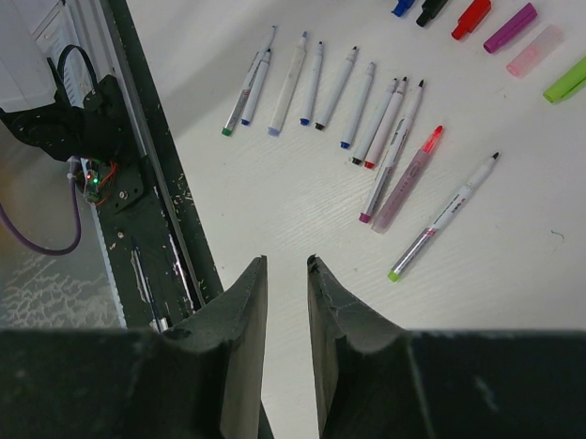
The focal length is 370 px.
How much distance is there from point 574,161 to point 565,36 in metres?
0.097

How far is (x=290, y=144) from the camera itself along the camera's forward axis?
382 millimetres

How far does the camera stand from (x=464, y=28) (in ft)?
0.995

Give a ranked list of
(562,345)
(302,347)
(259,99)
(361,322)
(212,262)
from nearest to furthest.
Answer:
(562,345) < (361,322) < (302,347) < (259,99) < (212,262)

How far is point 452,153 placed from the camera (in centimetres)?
30.8

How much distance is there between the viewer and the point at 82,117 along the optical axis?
1.428ft

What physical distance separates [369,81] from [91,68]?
440mm

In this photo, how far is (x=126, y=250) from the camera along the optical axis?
1.574 ft

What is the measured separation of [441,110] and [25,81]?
385 mm

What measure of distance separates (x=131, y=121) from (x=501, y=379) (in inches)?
21.40

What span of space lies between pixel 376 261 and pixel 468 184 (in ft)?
0.330

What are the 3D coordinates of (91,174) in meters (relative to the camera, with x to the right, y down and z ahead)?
(-0.286, -0.065, 0.516)

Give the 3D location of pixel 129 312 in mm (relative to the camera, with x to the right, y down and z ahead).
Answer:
(-212, 121, 471)

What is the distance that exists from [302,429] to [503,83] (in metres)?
0.357

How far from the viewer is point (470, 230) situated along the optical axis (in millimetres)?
297

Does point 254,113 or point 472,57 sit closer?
point 472,57

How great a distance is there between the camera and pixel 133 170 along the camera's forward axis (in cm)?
47.6

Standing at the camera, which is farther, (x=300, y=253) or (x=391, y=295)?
(x=300, y=253)

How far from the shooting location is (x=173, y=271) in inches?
17.48

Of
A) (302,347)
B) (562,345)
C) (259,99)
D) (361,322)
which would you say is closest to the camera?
(562,345)

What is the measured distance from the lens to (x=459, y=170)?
0.998 ft

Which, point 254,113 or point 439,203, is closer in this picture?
point 439,203

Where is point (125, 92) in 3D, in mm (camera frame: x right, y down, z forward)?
(-235, -178, 510)
